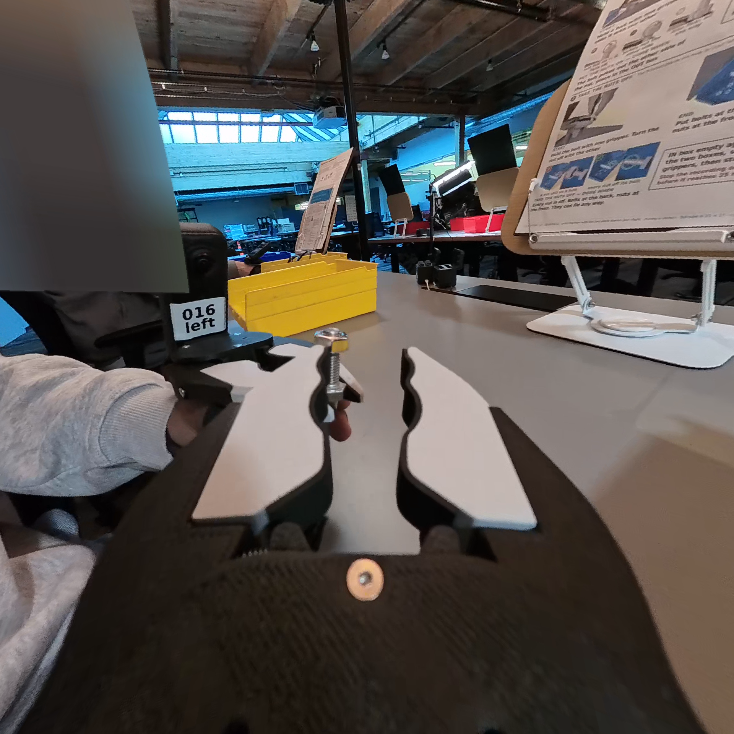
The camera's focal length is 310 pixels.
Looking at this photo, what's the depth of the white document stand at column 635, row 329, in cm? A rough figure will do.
About 43 centimetres.
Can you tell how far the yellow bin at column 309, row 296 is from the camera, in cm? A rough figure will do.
Maybe 60 centimetres.
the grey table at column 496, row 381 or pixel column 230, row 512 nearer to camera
Going with pixel column 230, row 512.
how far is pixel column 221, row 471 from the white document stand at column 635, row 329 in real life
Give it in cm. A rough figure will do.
That's roughly 54 centimetres.
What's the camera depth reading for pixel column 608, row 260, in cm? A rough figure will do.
Close to 181 centimetres.
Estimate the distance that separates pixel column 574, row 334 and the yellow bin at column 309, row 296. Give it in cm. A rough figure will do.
Roughly 45 centimetres.
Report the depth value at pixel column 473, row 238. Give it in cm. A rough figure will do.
That's 206 centimetres.
